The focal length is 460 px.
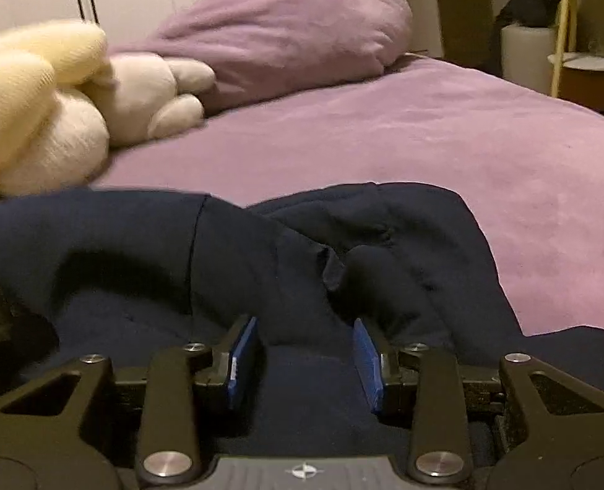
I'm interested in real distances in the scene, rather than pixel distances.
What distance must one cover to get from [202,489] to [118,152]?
635 millimetres

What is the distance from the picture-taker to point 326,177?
1.236 ft

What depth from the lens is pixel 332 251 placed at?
0.161 metres

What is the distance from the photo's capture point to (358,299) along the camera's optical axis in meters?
0.147

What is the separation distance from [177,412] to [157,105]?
62.4cm

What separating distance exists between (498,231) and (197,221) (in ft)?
0.595

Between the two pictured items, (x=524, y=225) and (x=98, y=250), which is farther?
(x=524, y=225)

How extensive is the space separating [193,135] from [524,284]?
499mm

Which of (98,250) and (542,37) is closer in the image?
(98,250)

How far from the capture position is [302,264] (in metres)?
0.160

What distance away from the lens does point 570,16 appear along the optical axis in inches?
64.02

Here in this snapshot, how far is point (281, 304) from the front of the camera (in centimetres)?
15.1

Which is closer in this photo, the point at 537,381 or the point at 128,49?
the point at 537,381

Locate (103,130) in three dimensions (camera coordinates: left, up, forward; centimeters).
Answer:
(25.7, 14.5, 54.2)

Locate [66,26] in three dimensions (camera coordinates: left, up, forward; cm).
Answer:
(33.3, 30.5, 53.4)

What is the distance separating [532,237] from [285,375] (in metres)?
0.185

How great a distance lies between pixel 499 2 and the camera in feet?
8.037

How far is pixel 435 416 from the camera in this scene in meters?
0.070

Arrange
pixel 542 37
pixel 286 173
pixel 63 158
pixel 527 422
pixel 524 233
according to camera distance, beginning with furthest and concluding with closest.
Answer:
pixel 542 37 → pixel 63 158 → pixel 286 173 → pixel 524 233 → pixel 527 422

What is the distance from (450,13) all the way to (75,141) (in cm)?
338.2

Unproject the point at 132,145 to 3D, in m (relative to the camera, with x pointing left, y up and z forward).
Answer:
(0.248, 0.144, 0.632)

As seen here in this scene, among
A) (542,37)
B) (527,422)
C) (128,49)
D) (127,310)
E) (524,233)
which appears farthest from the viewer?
(542,37)

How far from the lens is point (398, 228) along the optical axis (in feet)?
0.539
